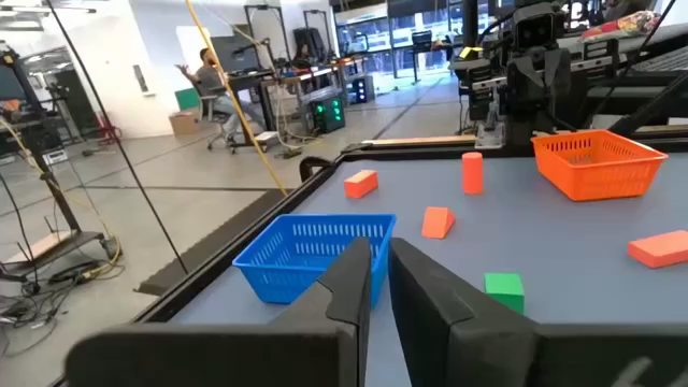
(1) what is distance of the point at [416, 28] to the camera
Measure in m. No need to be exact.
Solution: 4.81 m
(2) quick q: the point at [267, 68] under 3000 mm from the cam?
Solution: No
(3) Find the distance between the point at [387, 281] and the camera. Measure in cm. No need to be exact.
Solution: 38 cm
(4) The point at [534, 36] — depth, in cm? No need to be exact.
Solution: 48 cm
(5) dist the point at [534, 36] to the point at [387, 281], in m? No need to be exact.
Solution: 0.39 m
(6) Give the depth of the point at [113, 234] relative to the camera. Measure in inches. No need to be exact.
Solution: 114 in
